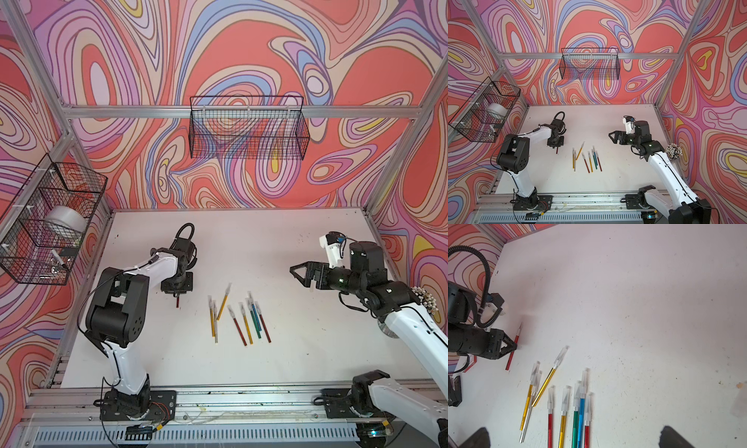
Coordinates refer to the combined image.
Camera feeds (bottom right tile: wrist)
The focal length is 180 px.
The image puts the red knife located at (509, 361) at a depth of 50.1 centimetres.
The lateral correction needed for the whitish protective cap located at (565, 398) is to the left.
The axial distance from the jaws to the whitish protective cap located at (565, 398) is 20.6 centimetres.
